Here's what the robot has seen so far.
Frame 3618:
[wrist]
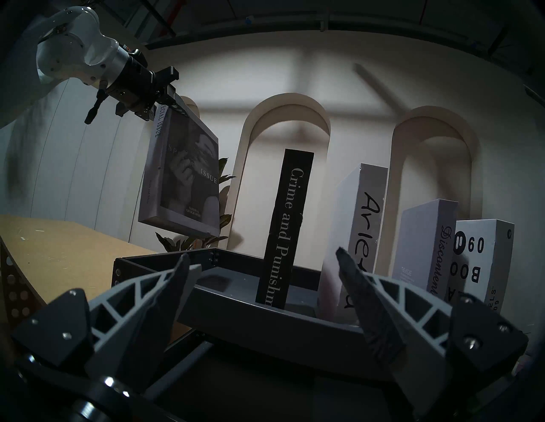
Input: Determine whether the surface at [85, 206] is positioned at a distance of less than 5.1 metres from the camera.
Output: yes
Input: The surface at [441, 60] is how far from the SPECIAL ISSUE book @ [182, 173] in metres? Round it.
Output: approximately 2.5 metres
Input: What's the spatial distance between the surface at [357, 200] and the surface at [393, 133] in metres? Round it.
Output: approximately 1.7 metres
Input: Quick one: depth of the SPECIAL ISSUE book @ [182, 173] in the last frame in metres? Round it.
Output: approximately 0.4 metres
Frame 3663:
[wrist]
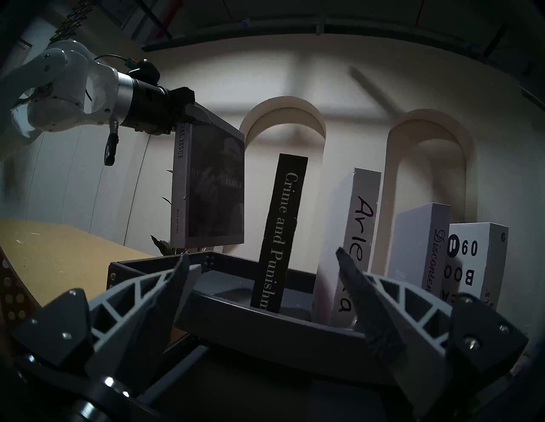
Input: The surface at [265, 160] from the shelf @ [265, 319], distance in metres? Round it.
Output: approximately 1.9 metres
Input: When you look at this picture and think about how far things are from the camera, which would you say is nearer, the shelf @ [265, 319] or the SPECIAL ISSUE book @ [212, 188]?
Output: the shelf
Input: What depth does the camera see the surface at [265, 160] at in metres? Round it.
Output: approximately 2.0 metres
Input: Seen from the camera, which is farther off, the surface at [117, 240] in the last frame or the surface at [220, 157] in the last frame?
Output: the surface at [117, 240] in the last frame
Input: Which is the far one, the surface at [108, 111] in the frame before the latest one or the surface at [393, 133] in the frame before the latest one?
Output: the surface at [108, 111] in the frame before the latest one
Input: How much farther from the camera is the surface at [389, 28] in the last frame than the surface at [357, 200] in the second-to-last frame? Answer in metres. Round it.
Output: 1.4 metres
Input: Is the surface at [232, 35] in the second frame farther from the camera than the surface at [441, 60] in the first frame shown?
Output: yes
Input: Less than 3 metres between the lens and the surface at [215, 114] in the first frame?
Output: yes
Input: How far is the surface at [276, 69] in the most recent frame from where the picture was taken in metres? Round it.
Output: approximately 1.9 metres
